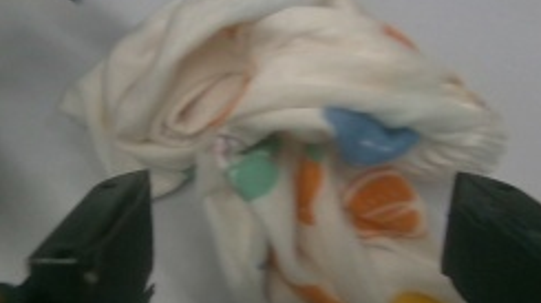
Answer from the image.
the cloth long side	12 cm
grip width for the cloth	8 cm
the cloth z-depth	12 cm
